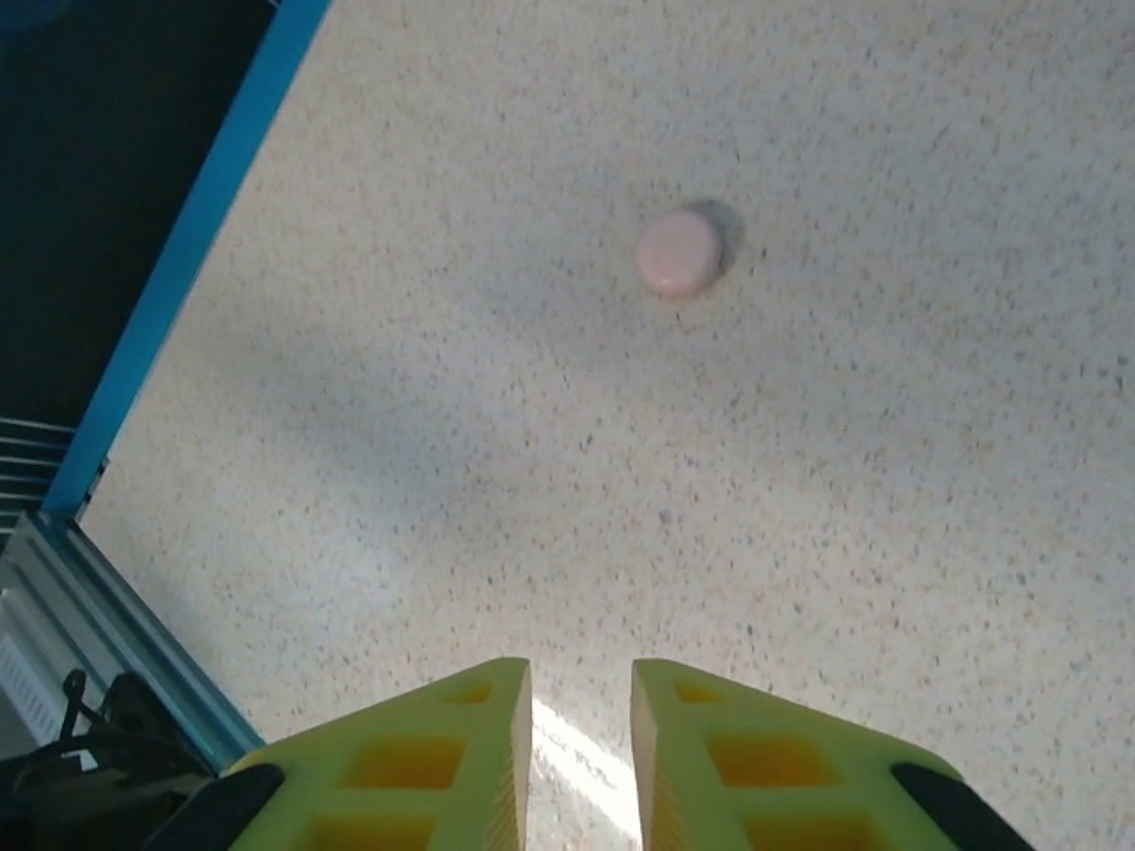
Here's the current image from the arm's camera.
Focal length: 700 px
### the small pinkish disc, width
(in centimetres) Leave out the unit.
4.6

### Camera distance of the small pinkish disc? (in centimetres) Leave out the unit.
38.0

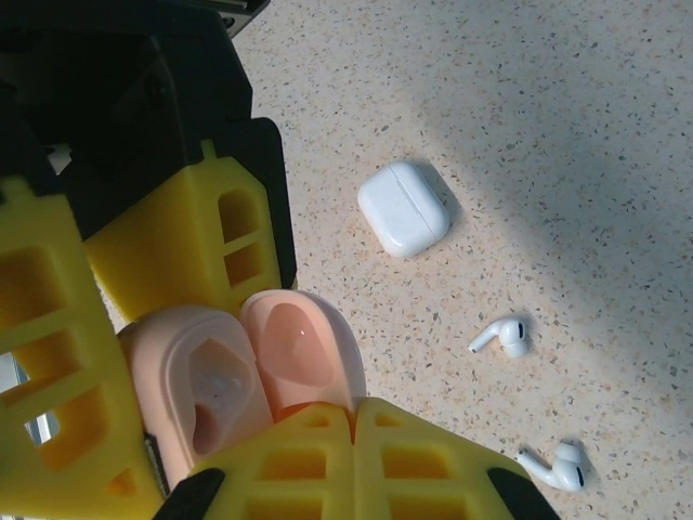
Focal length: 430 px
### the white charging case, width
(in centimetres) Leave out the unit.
4.3

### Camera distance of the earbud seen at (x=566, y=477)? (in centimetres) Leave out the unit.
20.6

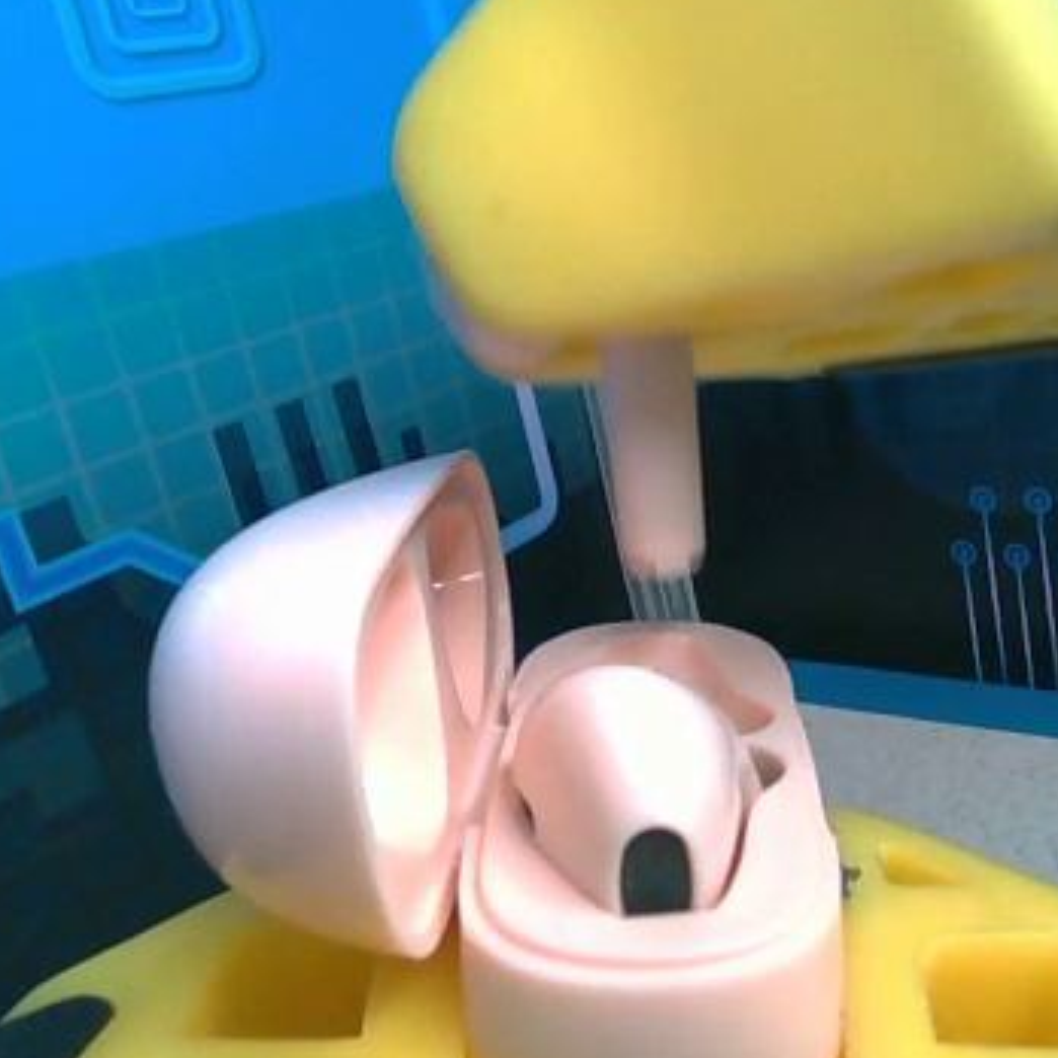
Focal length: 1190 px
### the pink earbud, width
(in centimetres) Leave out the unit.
1.2

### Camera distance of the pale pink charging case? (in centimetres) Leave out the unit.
5.4

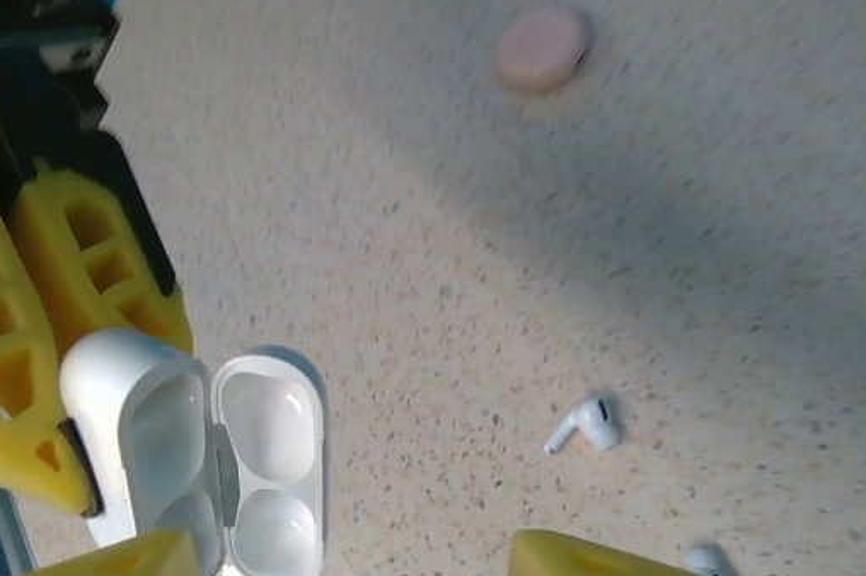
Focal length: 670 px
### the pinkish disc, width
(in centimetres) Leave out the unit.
4.7

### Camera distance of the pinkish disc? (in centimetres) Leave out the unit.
35.5

